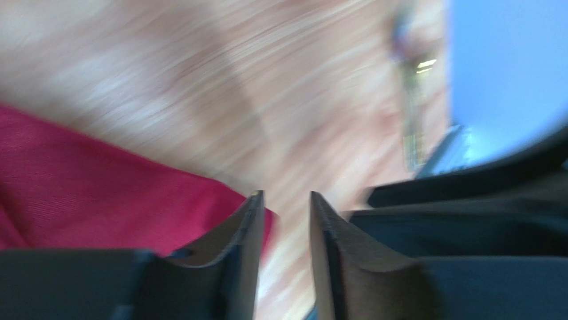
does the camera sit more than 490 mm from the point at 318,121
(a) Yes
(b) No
b
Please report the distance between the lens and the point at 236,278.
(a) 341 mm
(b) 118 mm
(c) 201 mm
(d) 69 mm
d
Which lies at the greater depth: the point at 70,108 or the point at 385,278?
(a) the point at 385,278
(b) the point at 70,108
b
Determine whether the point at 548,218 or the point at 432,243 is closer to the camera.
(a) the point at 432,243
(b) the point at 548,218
b
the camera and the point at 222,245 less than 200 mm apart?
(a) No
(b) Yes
b
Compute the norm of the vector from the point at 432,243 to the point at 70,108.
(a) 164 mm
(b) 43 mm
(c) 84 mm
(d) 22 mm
a
